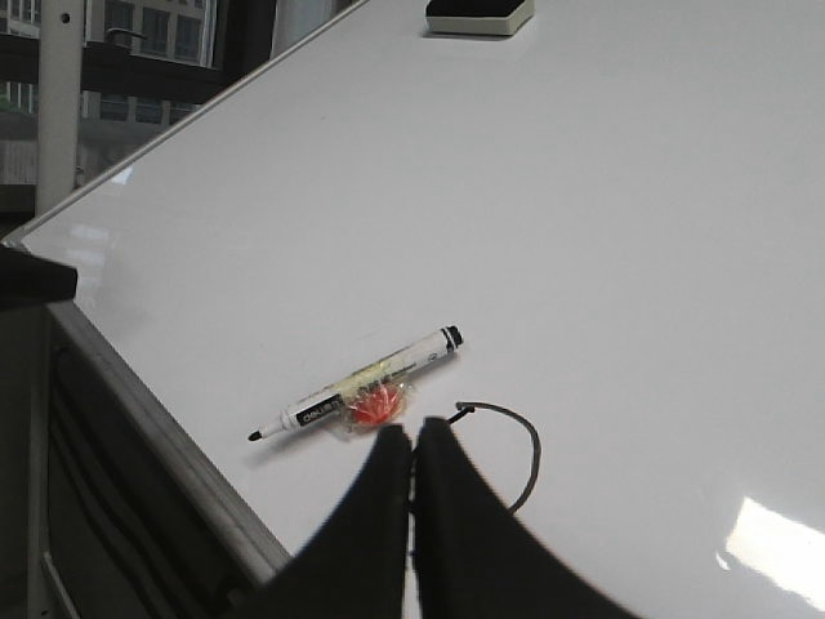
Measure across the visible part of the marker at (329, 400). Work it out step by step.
Actual span ~ 13.7 cm
Edges: (252, 440), (459, 333)
Span in pixels = sqrt((459 - 252)**2 + (440 - 333)**2) = 233 px
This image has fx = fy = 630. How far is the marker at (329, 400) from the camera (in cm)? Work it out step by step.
Distance = focal length * actual span / span in pixels = 630 * 13.7 / 233 = 37.0 cm
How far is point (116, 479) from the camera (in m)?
0.572
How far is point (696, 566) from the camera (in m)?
0.279
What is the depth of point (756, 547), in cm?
27.8
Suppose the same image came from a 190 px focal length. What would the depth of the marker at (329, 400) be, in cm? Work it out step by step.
Distance = focal length * actual span / span in pixels = 190 * 13.7 / 233 = 11.2 cm
